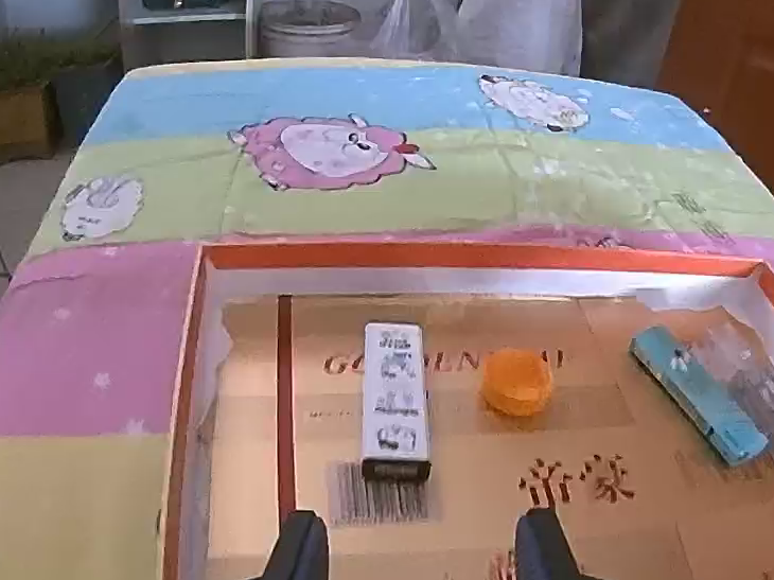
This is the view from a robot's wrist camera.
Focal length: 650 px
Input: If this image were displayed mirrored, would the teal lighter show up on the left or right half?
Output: left
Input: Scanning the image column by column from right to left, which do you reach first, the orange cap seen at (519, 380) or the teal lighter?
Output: the teal lighter
